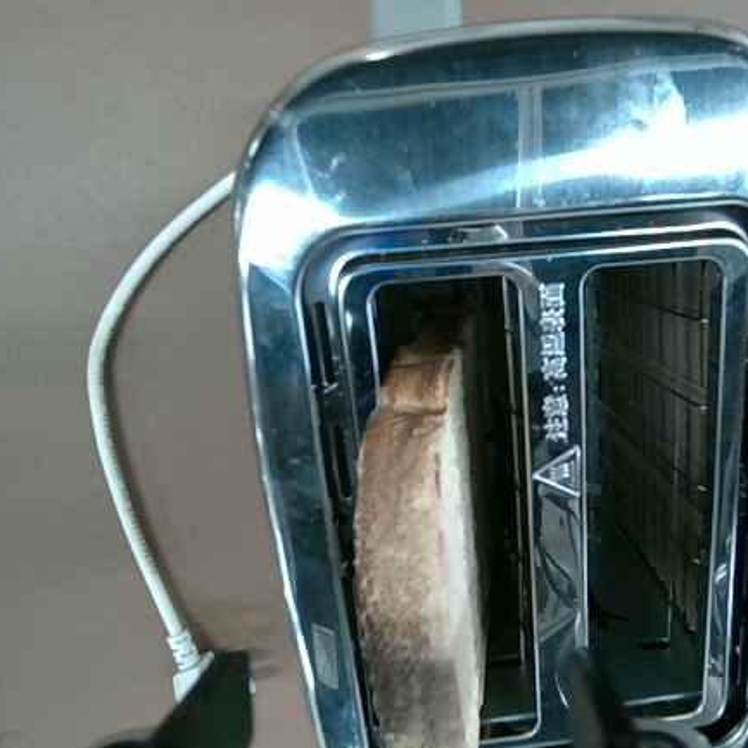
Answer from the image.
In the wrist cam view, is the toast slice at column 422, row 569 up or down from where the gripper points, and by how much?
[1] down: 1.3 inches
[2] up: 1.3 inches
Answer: 2
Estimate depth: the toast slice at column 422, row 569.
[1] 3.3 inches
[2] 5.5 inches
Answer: 2
